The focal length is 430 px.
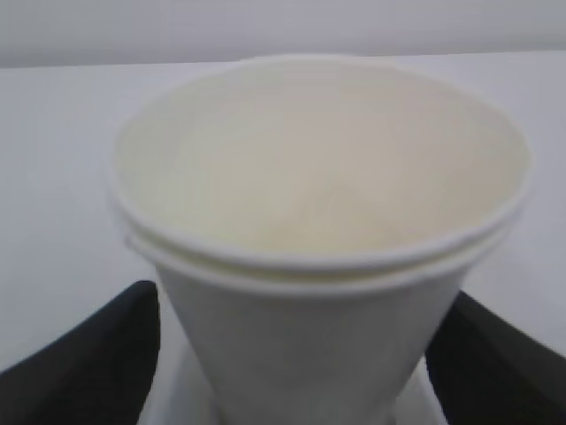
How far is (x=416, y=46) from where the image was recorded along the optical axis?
1.144ft

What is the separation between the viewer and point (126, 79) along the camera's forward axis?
297 mm

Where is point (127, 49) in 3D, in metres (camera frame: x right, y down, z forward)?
(-0.117, -0.112, 0.331)

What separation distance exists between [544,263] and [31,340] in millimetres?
179

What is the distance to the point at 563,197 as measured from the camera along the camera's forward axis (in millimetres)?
194

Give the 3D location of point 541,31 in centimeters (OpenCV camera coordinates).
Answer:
(20.5, -13.2, 34.8)

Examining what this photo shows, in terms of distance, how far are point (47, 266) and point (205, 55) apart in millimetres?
227

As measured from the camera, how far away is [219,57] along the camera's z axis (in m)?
0.342

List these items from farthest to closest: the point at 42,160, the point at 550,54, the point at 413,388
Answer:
the point at 550,54
the point at 42,160
the point at 413,388

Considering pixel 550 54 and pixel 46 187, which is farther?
pixel 550 54

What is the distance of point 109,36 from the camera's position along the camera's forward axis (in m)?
0.323

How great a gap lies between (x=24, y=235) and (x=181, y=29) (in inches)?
8.21

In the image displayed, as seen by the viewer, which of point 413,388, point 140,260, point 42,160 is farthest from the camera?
point 42,160

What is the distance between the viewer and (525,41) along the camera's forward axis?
0.353 meters

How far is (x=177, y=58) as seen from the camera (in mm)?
341

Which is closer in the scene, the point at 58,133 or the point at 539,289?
the point at 539,289

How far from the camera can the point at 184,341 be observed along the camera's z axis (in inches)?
5.43

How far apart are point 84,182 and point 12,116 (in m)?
0.084

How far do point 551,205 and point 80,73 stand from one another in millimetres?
294

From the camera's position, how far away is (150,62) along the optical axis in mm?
341

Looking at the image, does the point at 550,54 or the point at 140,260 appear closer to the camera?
the point at 140,260

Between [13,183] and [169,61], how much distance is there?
17.9 cm

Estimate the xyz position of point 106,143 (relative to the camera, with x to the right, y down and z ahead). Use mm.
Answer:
(-92, -28, 228)
